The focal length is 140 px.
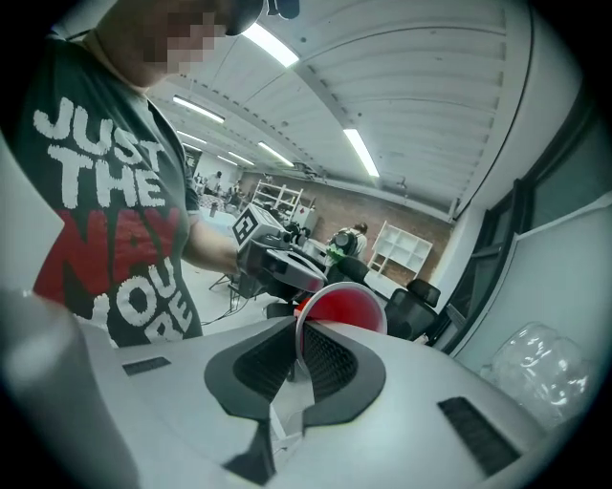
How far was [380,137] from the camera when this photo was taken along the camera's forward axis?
1655 mm

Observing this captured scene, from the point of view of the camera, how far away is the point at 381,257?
295.3cm

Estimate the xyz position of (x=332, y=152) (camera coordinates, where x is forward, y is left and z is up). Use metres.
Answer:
(2.697, -0.599, 1.956)

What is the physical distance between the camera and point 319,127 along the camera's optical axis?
6.636ft

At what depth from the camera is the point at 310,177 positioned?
4199 millimetres

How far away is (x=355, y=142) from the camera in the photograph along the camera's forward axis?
1619 mm

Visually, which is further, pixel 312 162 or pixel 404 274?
pixel 312 162

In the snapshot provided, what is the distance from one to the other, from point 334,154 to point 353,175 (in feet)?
2.701

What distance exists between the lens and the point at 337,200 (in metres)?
3.822

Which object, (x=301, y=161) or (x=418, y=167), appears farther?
(x=301, y=161)

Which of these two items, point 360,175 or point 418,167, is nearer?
point 418,167

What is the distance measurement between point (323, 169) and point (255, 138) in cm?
203.7

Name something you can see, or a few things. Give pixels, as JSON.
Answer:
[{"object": "red cup", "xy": [341, 308]}]

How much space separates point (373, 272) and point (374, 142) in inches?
98.10

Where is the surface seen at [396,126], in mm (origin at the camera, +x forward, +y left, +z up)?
(1301, -1149, 1476)

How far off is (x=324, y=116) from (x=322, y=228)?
107.31 inches

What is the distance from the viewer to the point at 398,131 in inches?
53.50

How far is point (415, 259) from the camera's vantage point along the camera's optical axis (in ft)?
8.102
